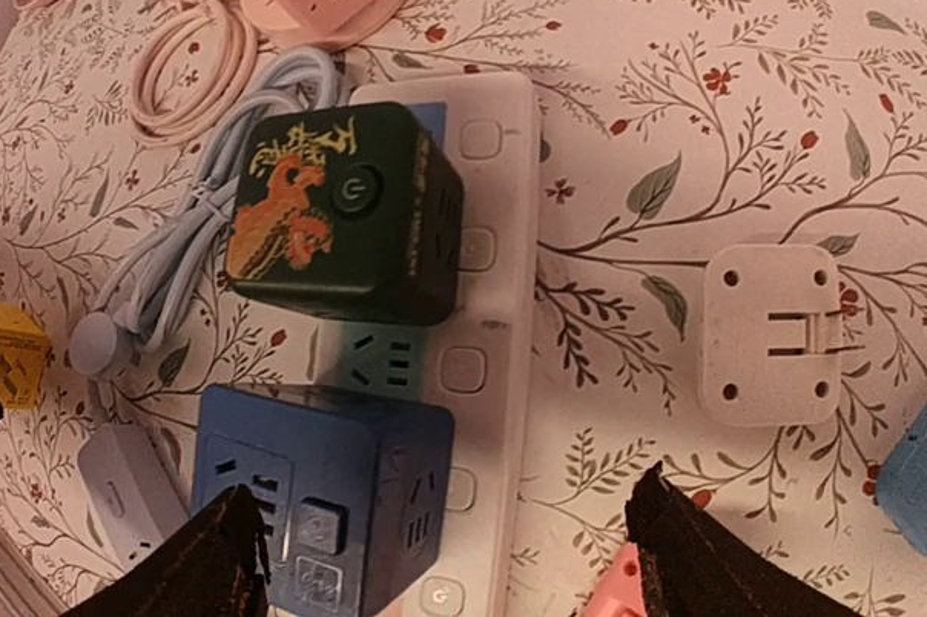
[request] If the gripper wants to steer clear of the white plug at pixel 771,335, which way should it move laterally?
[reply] left
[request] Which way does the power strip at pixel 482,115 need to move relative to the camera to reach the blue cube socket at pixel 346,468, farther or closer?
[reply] closer
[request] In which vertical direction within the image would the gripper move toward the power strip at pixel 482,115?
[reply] up
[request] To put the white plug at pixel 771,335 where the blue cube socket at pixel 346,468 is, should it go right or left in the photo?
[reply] left
